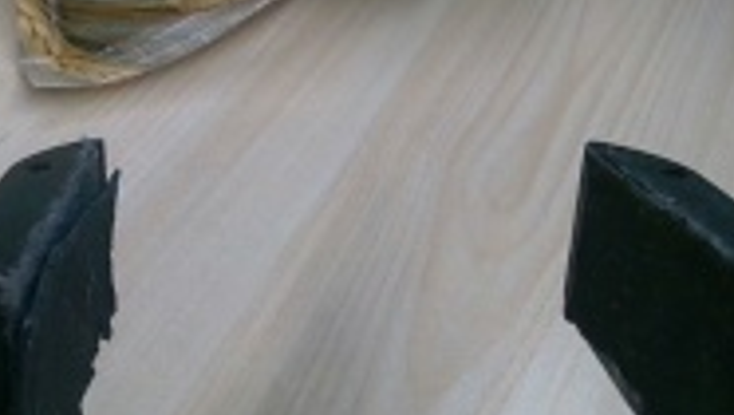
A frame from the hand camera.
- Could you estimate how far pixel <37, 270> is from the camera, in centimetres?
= 7.2
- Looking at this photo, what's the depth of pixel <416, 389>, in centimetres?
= 16.8
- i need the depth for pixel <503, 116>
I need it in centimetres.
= 21.8
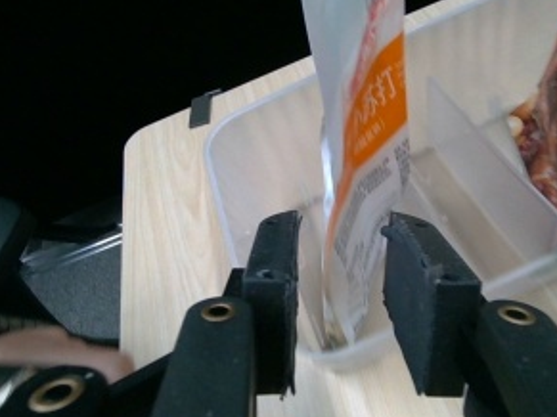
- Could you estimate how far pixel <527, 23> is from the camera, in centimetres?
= 25.2
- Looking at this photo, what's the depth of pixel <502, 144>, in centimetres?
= 28.4
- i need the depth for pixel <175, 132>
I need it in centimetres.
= 41.8
